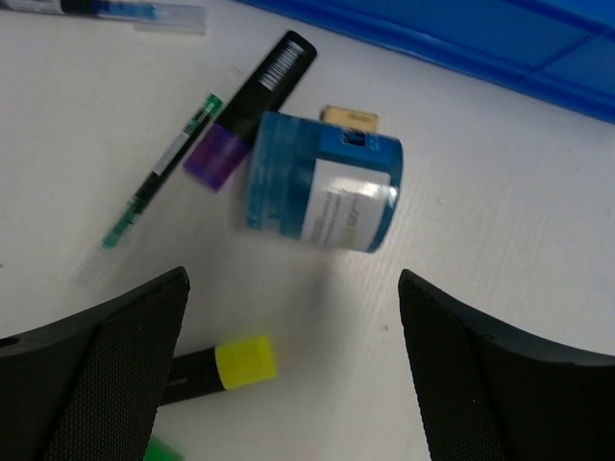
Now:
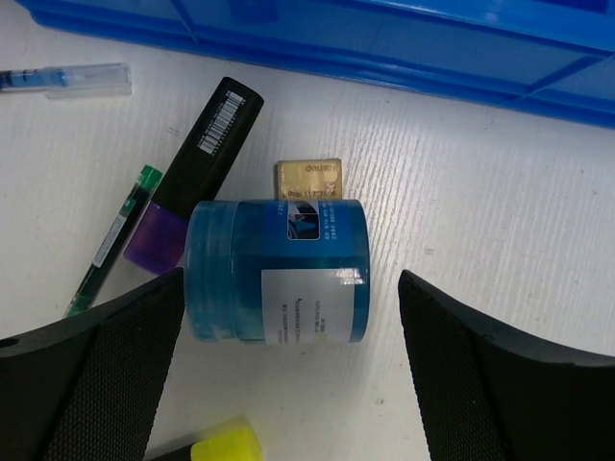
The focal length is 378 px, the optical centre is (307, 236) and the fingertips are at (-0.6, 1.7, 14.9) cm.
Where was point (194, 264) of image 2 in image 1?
[262, 154]
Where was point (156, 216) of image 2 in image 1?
[216, 136]
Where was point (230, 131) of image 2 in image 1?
[288, 73]
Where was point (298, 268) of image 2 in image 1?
[346, 164]
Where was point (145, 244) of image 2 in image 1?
[203, 159]
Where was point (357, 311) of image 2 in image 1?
[383, 223]
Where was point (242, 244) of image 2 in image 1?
[304, 143]
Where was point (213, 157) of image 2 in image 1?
[272, 92]
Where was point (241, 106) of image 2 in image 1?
[300, 54]
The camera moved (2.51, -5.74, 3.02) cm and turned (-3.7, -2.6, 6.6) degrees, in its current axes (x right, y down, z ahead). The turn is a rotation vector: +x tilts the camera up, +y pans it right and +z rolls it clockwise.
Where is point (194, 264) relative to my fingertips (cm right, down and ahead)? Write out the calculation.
In image 1: (262, 154)
Lens distortion: small
Without the rotation = (262, 154) rotated by (3.7, 2.6, -6.6) degrees = (268, 133)
Disparity in y = 133 − 264 = -131 px
Pixels from centre = 133 − 236 = -103 px
Depth = (focal length × move down − pixels from centre × move ahead) ÷ disparity = (378 × (-5.74) − (-103) × 3.02) ÷ (-131) = (-2169.72 − (-311.06)) ÷ (-131) = -1858.66 ÷ (-131) = 14.2 cm
Right of the camera = (x − centre x) × depth ÷ focal length = (194 − 307) × 14.2 ÷ 378 = -4.2 cm
Down from the camera = (y − centre y) × depth ÷ focal length = (264 − 236) × 14.2 ÷ 378 = 1.1 cm
From the fingertips = (right, down, depth) − fingertips = (-4.2, 1.1, 14.2) − (-0.6, 1.7, 14.9) = (-3.6, -0.6, -0.7) cm
Would the fingertips close on that exact spot? maybe
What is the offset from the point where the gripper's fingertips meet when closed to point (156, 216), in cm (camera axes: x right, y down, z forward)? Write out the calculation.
In image 1: (216, 136)
Lens distortion: small
Without the rotation = (216, 136) rotated by (3.7, 2.6, -6.6) degrees = (220, 121)
Disparity in y = 121 − 216 = -95 px
Pixels from centre = 121 − 236 = -115 px
Depth = (focal length × move down − pixels from centre × move ahead) ÷ disparity = (378 × (-5.74) − (-115) × 3.02) ÷ (-95) = (-2169.72 − (-347.3)) ÷ (-95) = -1822.42 ÷ (-95) = 19.2 cm
Right of the camera = (x − centre x) × depth ÷ focal length = (156 − 307) × 19.2 ÷ 378 = -7.7 cm
Down from the camera = (y − centre y) × depth ÷ focal length = (216 − 236) × 19.2 ÷ 378 = -1.0 cm
From the fingertips = (right, down, depth) − fingertips = (-7.7, -1.0, 19.2) − (-0.6, 1.7, 14.9) = (-7.1, -2.7, 4.3) cm
Would the fingertips close on that exact spot? no
